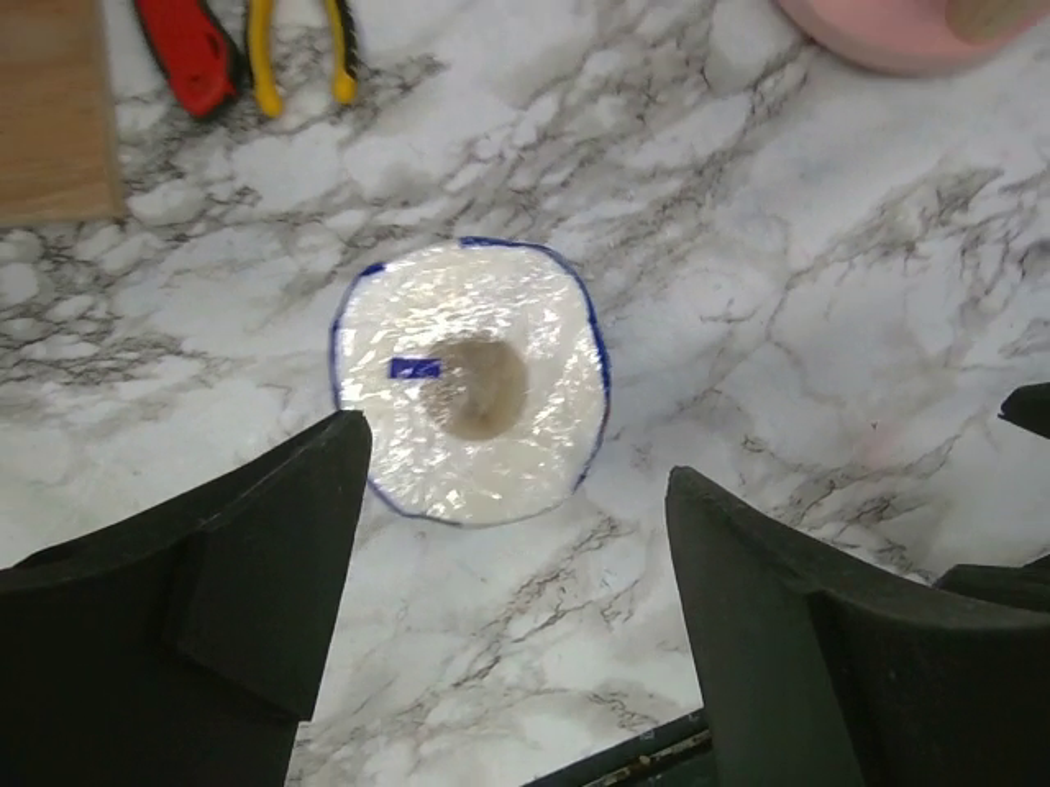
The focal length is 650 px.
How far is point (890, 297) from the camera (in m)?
0.35
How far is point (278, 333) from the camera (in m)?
0.34
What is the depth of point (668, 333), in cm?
34.7
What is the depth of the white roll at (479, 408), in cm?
23.7
